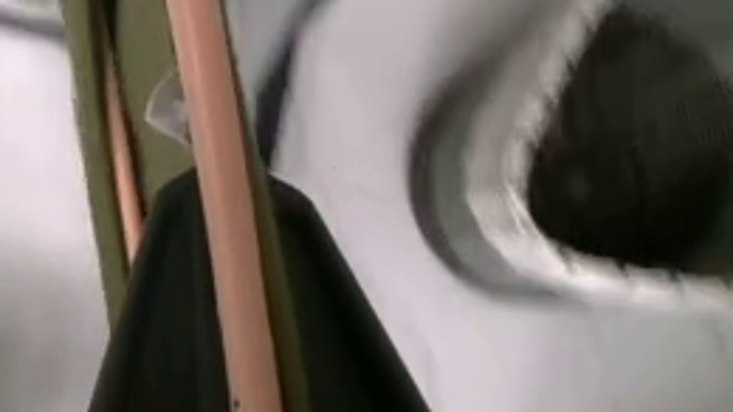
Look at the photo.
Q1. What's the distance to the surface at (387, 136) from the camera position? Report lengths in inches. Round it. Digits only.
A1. 48

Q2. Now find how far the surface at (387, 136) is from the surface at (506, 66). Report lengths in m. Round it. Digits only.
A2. 0.31

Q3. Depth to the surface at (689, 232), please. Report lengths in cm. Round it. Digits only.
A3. 117

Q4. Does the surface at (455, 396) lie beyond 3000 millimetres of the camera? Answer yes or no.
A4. no

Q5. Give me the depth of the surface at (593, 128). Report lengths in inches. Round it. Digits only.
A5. 50

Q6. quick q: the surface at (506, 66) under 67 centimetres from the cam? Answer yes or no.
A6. no

